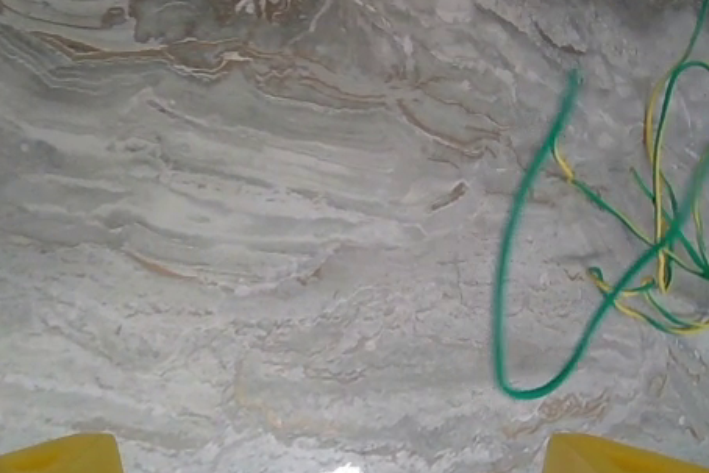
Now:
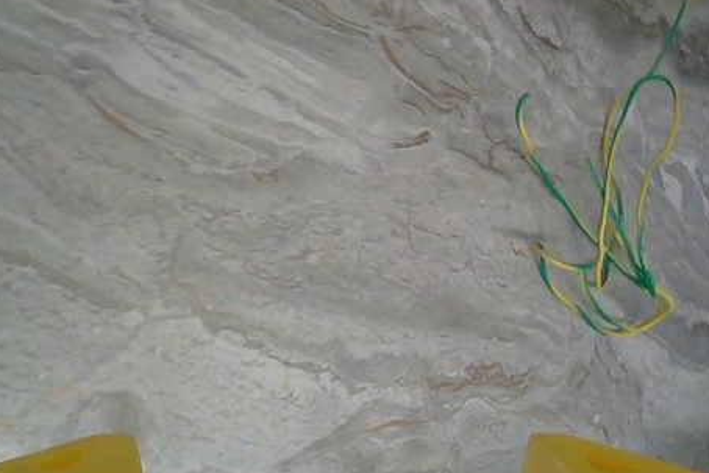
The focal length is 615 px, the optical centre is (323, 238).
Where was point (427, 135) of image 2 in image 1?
[462, 187]
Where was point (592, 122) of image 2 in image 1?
[631, 119]
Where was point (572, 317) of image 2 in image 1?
[640, 327]
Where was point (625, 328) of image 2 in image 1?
[696, 325]
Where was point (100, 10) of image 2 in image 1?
[121, 164]
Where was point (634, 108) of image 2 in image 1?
[675, 91]
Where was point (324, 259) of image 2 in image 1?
[381, 343]
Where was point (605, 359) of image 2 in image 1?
[681, 359]
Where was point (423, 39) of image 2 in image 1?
[442, 90]
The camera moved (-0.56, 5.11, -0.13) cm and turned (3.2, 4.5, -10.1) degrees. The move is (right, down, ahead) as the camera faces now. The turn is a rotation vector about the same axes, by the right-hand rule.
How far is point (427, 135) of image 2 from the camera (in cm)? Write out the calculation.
In image 1: (462, 187)
Lens distortion: small
Corrected for the turn = (462, 187) rotated by (-3.2, -4.5, 10.1) degrees = (416, 242)
Disparity in y = 242 - 135 = 107 px
Pixels from centre = 242 - 238 = 4 px
Depth = (focal length · move down - pixels from centre · move ahead) / disparity = (615 · 5.11 - 4 · (-0.13)) / 107 = (3142.65 - (-0.52)) / 107 = 3143.17 / 107 = 29.4 cm
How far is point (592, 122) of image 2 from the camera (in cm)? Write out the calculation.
In image 1: (631, 119)
Lens distortion: small
Corrected for the turn = (631, 119) rotated by (-3.2, -4.5, 10.1) degrees = (583, 207)
Disparity in y = 207 - 122 = 85 px
Pixels from centre = 207 - 238 = -31 px
Depth = (focal length · move down - pixels from centre · move ahead) / disparity = (615 · 5.11 - (-31) · (-0.13)) / 85 = (3142.65 - 4.03) / 85 = 3138.62 / 85 = 36.9 cm
